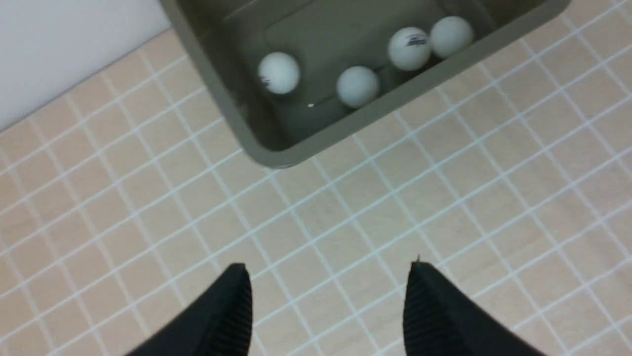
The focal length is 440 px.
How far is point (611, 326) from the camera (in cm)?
39.0
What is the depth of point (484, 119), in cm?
43.0
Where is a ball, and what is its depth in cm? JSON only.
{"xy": [279, 70], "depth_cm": 42.3}
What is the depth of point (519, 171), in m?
0.419
